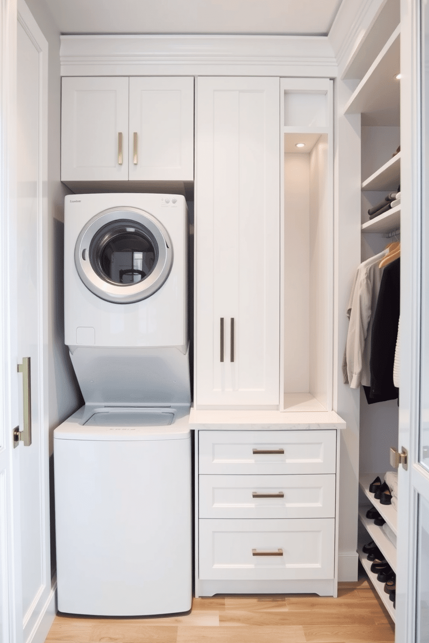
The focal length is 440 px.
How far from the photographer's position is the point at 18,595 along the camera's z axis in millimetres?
1458

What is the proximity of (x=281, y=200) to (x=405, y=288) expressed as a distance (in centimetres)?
101

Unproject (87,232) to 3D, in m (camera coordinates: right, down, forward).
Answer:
(-0.56, -0.39, 1.94)

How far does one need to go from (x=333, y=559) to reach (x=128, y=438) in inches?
42.7

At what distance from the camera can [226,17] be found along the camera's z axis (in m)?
1.96

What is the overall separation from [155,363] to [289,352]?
83cm

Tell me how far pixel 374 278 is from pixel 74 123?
5.21ft

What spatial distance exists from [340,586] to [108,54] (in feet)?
9.09

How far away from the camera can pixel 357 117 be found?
2128 millimetres

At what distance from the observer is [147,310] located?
1951mm

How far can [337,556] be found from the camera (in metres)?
2.00

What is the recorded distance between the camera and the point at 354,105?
6.75ft

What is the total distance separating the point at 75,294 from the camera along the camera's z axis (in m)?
1.95

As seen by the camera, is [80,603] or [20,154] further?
[80,603]

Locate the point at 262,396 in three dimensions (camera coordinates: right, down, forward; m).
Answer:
(0.24, 0.37, 2.16)

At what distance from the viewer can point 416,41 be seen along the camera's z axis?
1.20 m

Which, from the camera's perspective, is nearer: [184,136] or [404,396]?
[404,396]

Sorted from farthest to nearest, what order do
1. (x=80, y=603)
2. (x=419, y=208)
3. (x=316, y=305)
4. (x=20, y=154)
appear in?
(x=316, y=305) → (x=80, y=603) → (x=20, y=154) → (x=419, y=208)

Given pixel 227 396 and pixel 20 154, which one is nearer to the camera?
pixel 20 154

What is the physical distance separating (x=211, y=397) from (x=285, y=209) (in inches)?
45.6

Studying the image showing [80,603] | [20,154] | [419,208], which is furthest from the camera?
[80,603]

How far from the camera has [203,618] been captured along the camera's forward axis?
1.90m

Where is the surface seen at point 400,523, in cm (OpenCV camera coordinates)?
(56, 61, 132)
